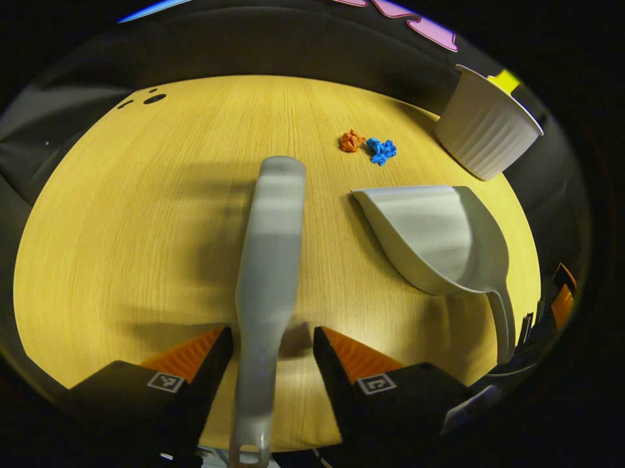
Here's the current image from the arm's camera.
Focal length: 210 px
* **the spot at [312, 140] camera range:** 0.253 m.
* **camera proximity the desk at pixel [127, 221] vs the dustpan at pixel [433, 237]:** The desk.
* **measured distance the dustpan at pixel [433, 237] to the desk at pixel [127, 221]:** 0.338 m.
